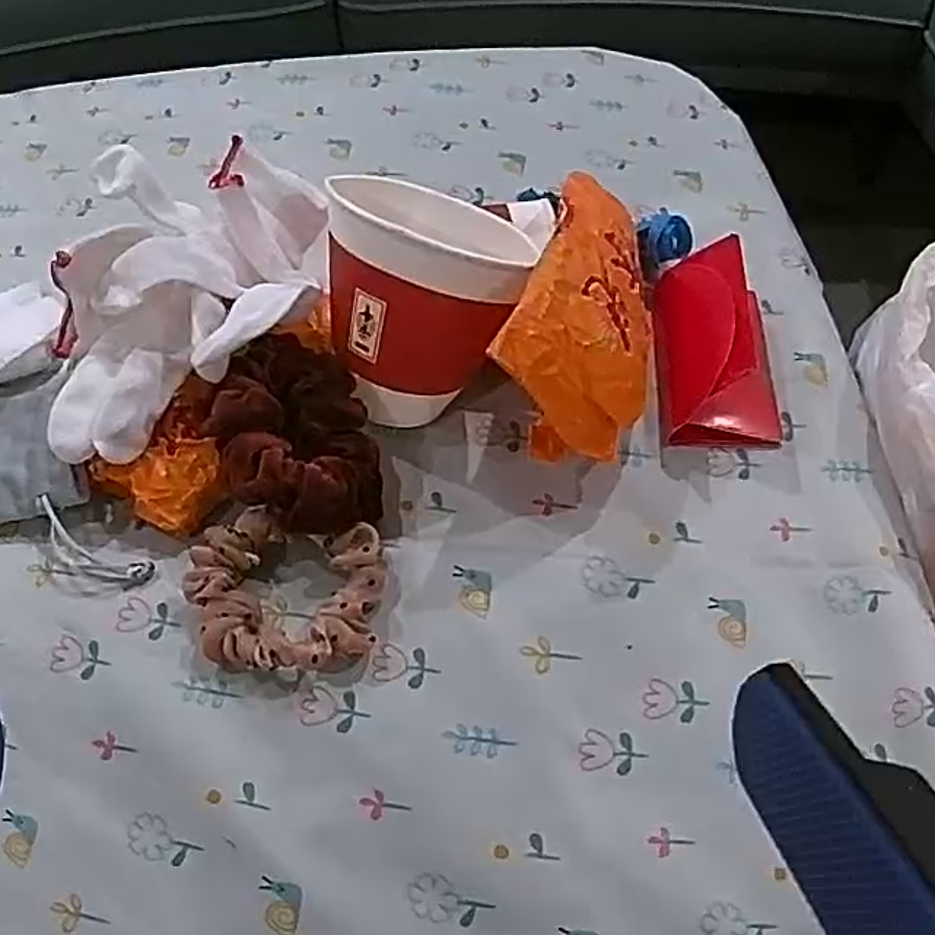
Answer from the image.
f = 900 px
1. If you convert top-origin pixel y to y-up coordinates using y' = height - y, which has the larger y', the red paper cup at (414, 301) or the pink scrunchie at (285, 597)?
the red paper cup
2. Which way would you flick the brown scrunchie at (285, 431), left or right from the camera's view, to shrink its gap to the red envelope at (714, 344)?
right
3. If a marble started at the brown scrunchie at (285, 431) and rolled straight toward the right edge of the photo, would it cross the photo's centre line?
yes
